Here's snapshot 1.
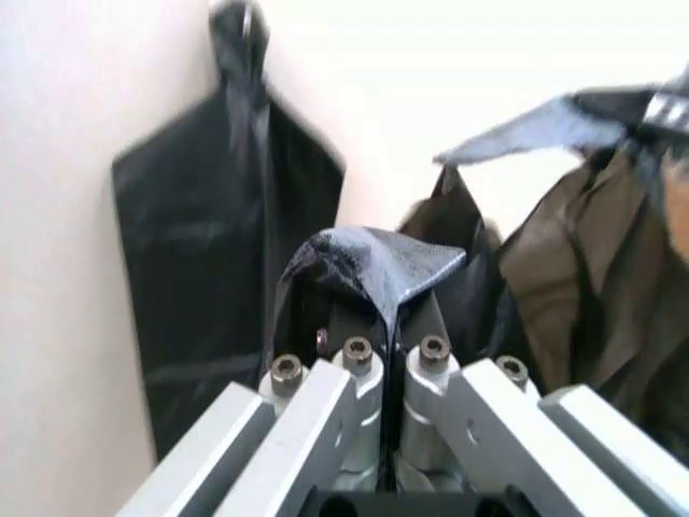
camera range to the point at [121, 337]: 0.389 m
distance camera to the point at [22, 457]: 0.358 m
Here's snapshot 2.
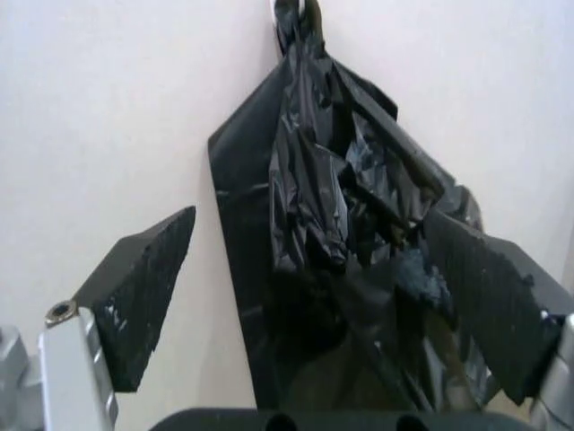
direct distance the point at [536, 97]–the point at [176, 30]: 0.774 m
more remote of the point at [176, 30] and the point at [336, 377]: The point at [336, 377]
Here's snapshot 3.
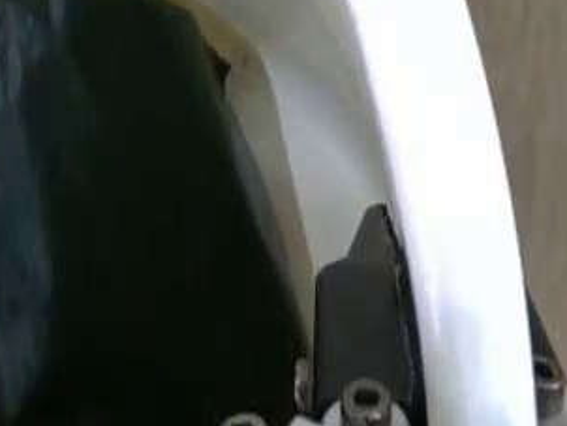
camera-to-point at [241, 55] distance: 0.198 m
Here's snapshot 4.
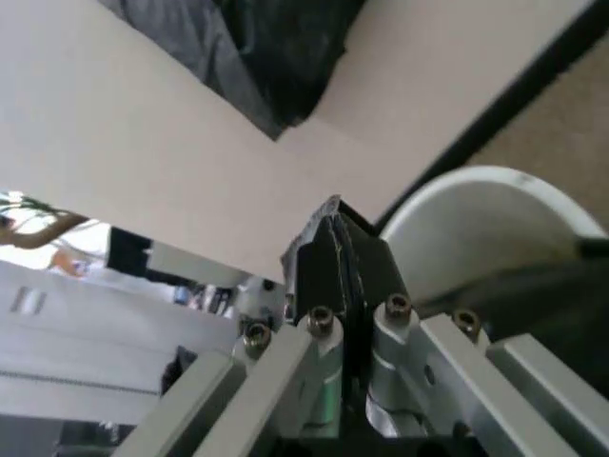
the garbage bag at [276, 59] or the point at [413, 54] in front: The garbage bag at [276, 59]
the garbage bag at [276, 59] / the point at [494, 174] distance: 0.254 m
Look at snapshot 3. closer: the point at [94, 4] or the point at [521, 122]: The point at [94, 4]
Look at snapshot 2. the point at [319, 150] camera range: 0.354 m
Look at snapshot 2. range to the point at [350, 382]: 0.387 m
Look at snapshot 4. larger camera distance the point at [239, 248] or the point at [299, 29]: The point at [239, 248]
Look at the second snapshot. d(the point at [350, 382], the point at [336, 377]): 0.020 m
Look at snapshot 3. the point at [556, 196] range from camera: 0.365 m
